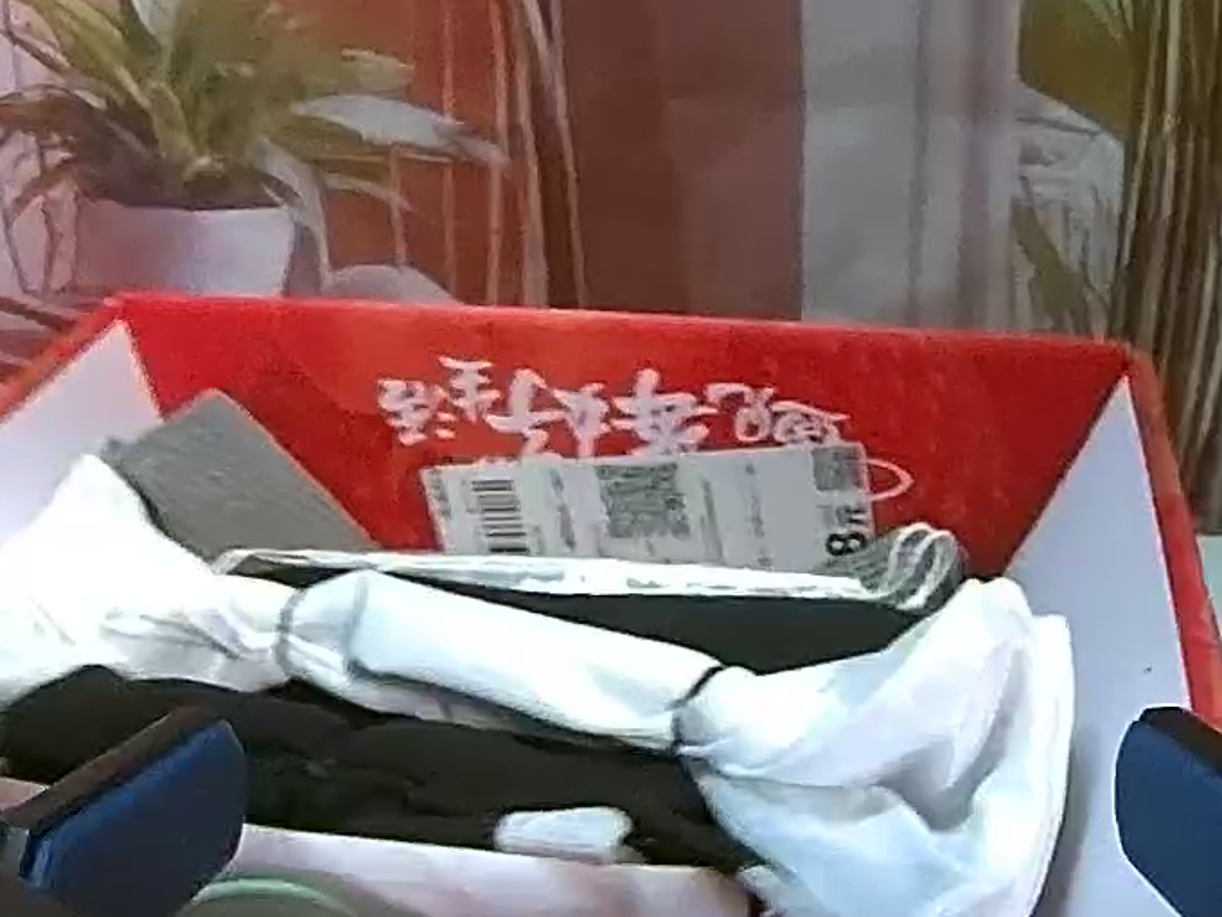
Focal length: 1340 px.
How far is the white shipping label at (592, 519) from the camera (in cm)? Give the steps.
True size ~ 13.5 cm
Opposite edges: (434, 529), (874, 503)
Size in the image = sqrt((874 - 434)**2 + (529 - 503)**2) = 441 px
Distance from the camera = focal length * true size / size in the image = 1340 * 13.5 / 441 = 41.0 cm
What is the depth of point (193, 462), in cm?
37.4
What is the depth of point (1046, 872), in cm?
26.2
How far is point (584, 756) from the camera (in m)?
0.27
